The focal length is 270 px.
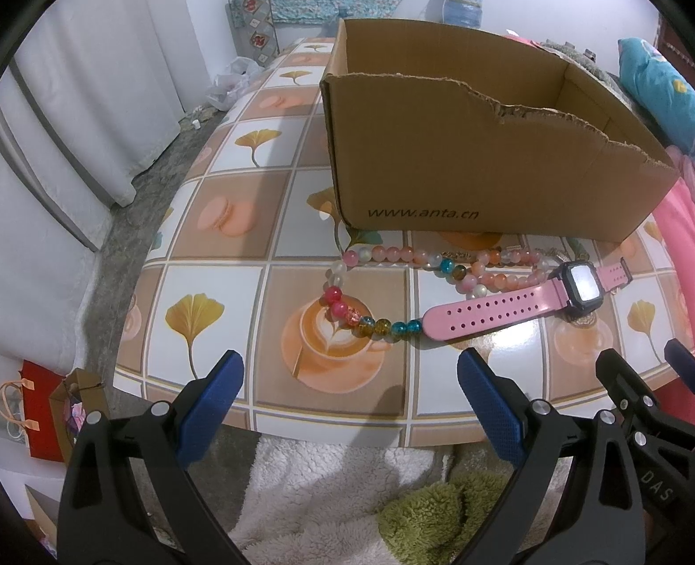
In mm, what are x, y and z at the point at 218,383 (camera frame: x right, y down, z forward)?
(-46, 36, 84)

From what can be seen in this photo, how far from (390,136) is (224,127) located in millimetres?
262

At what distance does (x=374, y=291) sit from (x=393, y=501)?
13.3 cm

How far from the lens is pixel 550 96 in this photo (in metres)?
0.232

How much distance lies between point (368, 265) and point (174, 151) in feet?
4.586

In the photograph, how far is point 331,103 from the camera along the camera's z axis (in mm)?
103

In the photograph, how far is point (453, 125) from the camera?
0.110 m

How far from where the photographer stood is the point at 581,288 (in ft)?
0.481

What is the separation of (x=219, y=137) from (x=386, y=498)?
0.374 metres

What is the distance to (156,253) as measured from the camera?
197 mm

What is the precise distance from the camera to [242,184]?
222 millimetres

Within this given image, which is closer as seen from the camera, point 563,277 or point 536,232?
point 563,277

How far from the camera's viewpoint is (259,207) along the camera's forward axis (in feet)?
0.685

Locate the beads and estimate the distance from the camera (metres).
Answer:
(372, 324), 0.157 metres

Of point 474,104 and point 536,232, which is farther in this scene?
point 536,232

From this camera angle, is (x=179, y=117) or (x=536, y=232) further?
(x=179, y=117)

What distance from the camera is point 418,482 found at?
4.82 inches

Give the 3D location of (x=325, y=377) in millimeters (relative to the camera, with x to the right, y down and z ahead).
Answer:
(-13, 54, 149)
